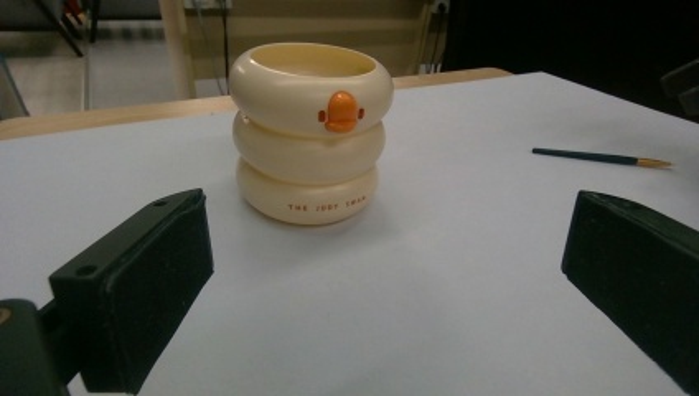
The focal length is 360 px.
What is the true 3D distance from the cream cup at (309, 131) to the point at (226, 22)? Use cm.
148.0 cm

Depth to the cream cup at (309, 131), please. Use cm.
19.8 cm

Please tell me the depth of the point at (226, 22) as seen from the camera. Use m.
1.431 m

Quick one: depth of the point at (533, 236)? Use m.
0.262 m

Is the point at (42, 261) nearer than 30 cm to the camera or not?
Yes

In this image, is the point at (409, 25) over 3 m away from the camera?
No

